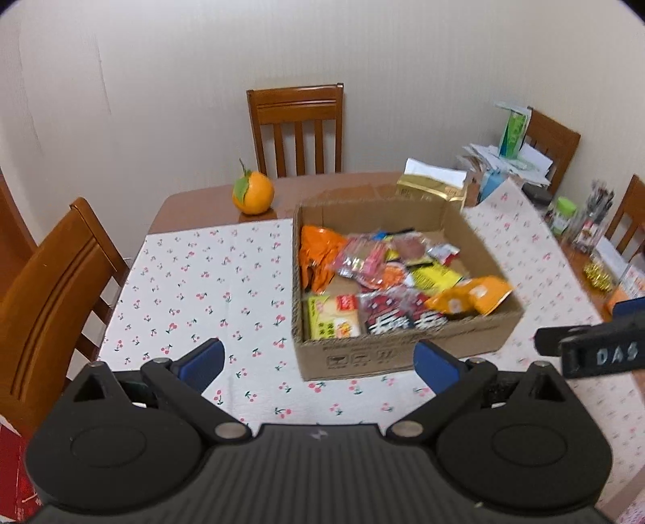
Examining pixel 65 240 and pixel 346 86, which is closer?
pixel 65 240

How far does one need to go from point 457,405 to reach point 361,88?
1301 millimetres

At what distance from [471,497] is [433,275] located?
365 millimetres

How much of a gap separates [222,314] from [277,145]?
3.132ft

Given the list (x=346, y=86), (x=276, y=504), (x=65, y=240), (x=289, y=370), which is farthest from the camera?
(x=346, y=86)

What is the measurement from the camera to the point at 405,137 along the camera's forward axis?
4.100 feet

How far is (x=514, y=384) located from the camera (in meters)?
0.078

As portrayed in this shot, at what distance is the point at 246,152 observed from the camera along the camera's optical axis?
1226mm

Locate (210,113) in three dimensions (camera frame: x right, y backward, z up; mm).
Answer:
(-455, -1075, 659)

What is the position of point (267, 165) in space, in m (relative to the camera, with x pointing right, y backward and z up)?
(-0.219, -1.211, 0.451)

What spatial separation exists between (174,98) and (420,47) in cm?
105.4

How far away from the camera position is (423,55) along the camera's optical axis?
982 mm

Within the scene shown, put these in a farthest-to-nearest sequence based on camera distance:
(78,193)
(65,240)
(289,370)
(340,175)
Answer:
(78,193) → (340,175) → (65,240) → (289,370)

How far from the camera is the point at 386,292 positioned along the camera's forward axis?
13.56 inches

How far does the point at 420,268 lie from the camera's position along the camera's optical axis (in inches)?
15.31

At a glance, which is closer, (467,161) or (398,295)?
(398,295)

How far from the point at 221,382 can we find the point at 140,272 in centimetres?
26.4

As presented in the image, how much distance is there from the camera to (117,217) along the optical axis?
1.332 metres

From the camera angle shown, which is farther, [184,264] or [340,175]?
[340,175]

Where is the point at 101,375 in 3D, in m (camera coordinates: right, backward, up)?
(-0.068, -0.072, -0.033)

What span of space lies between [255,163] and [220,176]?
178 millimetres

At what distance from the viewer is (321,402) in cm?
29.3

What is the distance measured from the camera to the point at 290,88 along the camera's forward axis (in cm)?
100.9
